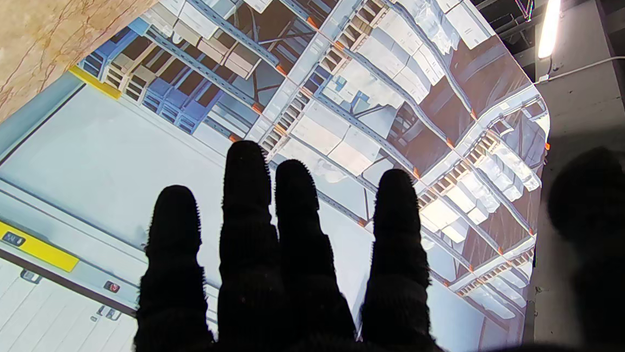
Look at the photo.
Distance from camera: which is greater, the point at 214,224 or the point at 319,8? The point at 319,8
At what distance from the camera does the point at 624,13 appear? A rough figure will do. About 332 cm
Give the 3D distance separating the point at 113,329 and the point at 168,315. A rough figure will do. About 39 cm
If you measured from the camera, would the point at 168,315 or the point at 113,329 be closer? The point at 168,315
What distance separates the point at 451,3 from the camera? A rough figure will do. About 94 cm
Could you estimate how far the point at 339,74 is from the camera? A rough figure will do. About 62 cm
